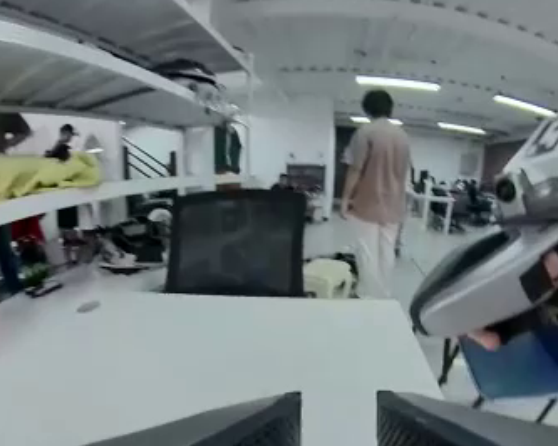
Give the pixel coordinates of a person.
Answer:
[381,170]

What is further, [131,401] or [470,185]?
[470,185]

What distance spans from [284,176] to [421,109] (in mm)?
3297

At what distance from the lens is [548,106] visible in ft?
9.607

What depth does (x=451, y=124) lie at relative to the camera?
460.5 centimetres

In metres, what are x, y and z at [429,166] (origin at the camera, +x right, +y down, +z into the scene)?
(3.160, -1.326, 4.855)

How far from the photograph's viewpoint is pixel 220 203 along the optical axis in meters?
0.930

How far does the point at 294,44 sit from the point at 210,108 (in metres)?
2.692

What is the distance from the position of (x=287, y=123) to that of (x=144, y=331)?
5.362m

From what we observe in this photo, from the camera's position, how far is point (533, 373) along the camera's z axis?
19.11 inches

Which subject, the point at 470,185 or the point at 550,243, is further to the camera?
the point at 470,185

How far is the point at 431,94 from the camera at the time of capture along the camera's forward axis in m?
4.152

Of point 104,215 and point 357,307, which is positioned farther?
point 104,215

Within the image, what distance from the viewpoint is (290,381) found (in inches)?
12.21

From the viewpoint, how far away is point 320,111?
5.172 m

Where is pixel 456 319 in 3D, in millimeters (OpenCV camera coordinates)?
(90, 48, 102)

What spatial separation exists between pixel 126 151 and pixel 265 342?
4.369 meters

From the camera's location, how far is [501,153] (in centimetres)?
423.6
